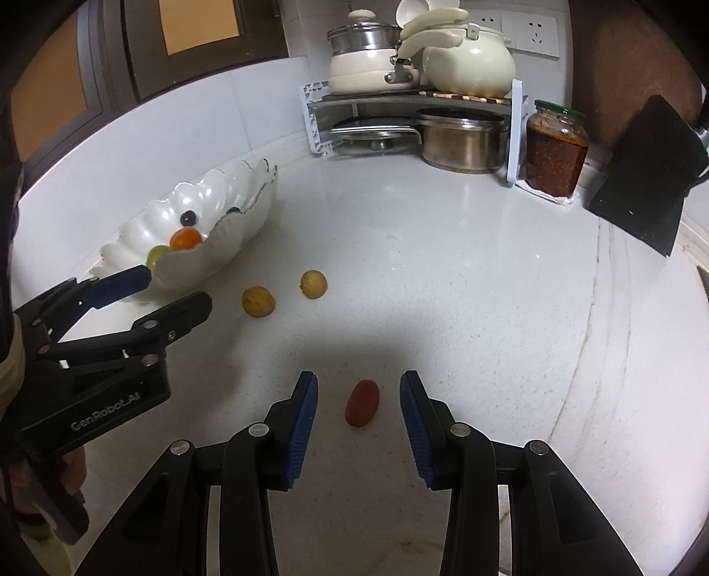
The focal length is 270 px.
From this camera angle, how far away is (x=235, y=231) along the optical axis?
234 mm

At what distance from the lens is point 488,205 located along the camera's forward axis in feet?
1.003

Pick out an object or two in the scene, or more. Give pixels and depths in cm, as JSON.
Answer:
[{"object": "bowl", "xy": [234, 226], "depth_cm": 22.8}, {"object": "small red tomato", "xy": [362, 402], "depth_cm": 14.8}]

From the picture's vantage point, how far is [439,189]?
13.59 inches

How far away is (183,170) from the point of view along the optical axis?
377mm

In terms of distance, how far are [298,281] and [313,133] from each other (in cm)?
39.3

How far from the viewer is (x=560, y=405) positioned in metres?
0.133

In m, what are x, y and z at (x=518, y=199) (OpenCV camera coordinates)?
(0.225, -0.149, 0.316)

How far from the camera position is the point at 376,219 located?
11.94 inches

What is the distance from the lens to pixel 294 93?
0.445 meters

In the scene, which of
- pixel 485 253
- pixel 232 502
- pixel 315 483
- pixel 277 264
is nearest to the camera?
pixel 232 502

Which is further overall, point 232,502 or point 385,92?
point 385,92

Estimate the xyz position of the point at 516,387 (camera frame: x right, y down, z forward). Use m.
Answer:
(0.101, 0.053, 0.149)

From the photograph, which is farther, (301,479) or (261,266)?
(261,266)

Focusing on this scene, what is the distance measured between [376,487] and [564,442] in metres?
0.117

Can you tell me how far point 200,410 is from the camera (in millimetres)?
165

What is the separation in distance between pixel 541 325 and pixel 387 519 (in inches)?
6.78

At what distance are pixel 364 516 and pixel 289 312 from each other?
16.3 cm
